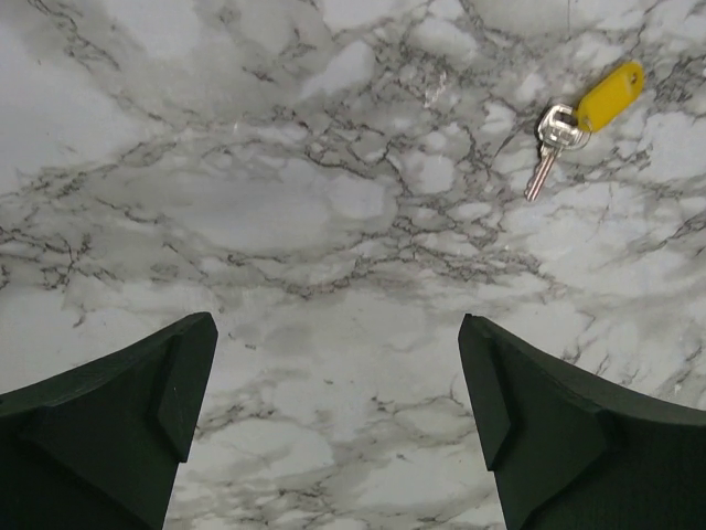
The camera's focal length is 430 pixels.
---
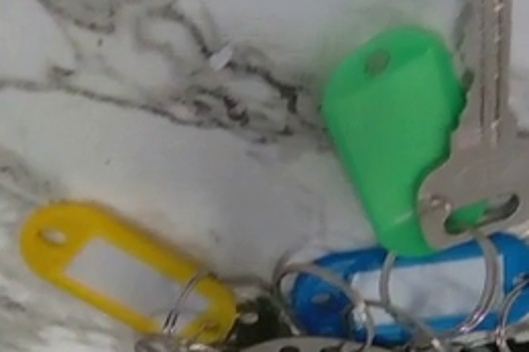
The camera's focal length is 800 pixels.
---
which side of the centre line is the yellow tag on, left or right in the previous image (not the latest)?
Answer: Right
